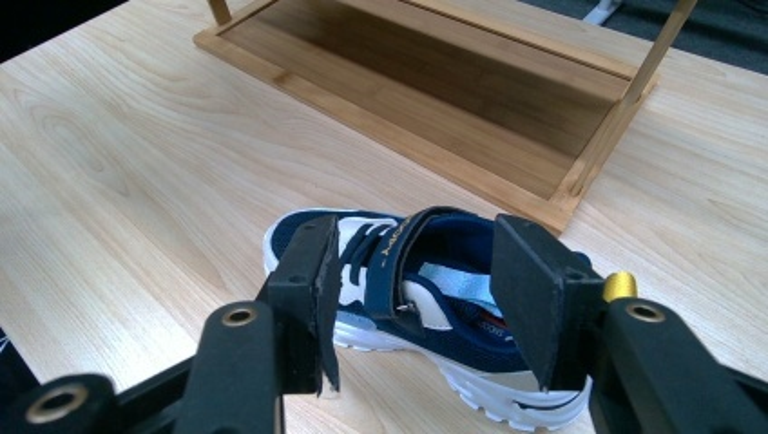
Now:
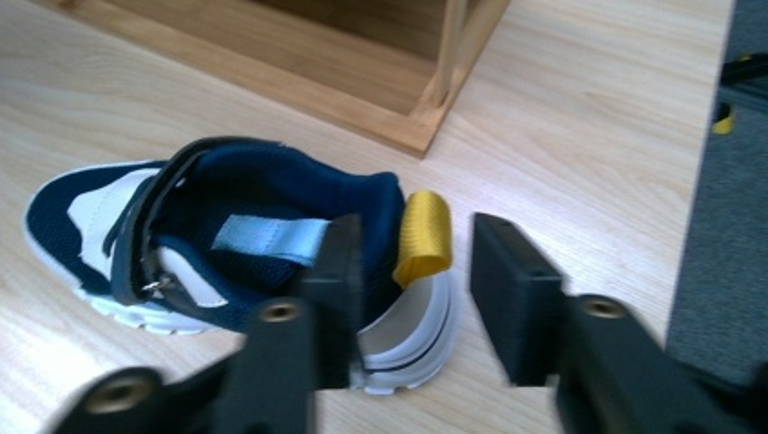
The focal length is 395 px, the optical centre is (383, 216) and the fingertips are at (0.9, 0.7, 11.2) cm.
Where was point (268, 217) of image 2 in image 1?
[456, 269]
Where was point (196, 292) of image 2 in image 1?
[428, 317]
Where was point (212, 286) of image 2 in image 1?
[445, 314]
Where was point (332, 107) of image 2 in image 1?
[484, 184]
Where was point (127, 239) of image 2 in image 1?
[391, 272]
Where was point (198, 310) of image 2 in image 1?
[422, 330]
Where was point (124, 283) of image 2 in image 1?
[386, 301]
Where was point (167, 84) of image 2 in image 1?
[347, 147]
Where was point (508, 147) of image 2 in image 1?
[634, 238]
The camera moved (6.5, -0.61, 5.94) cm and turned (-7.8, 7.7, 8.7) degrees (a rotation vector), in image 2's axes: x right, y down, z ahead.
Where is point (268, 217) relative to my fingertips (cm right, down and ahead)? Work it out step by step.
Match in image 1: (456, 269)
Lens distortion: small
With the camera's turn undone = (456, 269) rotated by (7.8, -7.7, -8.7) degrees = (405, 207)
Shift in x = 405 - 268 = 137 px
Pixels from centre = 405 - 383 = 22 px
Depth = (focal length * move right - pixels from centre * move ahead) / shift = (395 * 6.5 - 22 * 5.94) / 137 = (2567.5 - 130.68) / 137 = 2436.82 / 137 = 17.8 cm
Right of the camera = (x - centre x) * depth / focal length = (268 - 383) * 17.8 / 395 = -5.2 cm
Down from the camera = (y - centre y) * depth / focal length = (217 - 216) * 17.8 / 395 = 0.0 cm
From the fingertips = (right, down, depth) - fingertips = (-5.2, 0.0, 17.8) - (0.9, 0.7, 11.2) = (-6.1, -0.7, 6.6) cm
Would closing now pinch that exact spot? no
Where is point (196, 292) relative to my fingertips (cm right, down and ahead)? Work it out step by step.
Match in image 1: (428, 317)
Lens distortion: small
With the camera's turn undone = (428, 317) rotated by (7.8, -7.7, -8.7) degrees = (385, 257)
Shift in x = 385 - 196 = 189 px
Pixels from centre = 385 - 383 = 2 px
Depth = (focal length * move right - pixels from centre * move ahead) / shift = (395 * 6.5 - 2 * 5.94) / 189 = (2567.5 - 11.88) / 189 = 2555.62 / 189 = 13.5 cm
Right of the camera = (x - centre x) * depth / focal length = (196 - 383) * 13.5 / 395 = -6.4 cm
Down from the camera = (y - centre y) * depth / focal length = (292 - 216) * 13.5 / 395 = 2.6 cm
From the fingertips = (right, down, depth) - fingertips = (-6.4, 2.6, 13.5) - (0.9, 0.7, 11.2) = (-7.3, 1.9, 2.3) cm
Would closing now pinch that exact spot? no
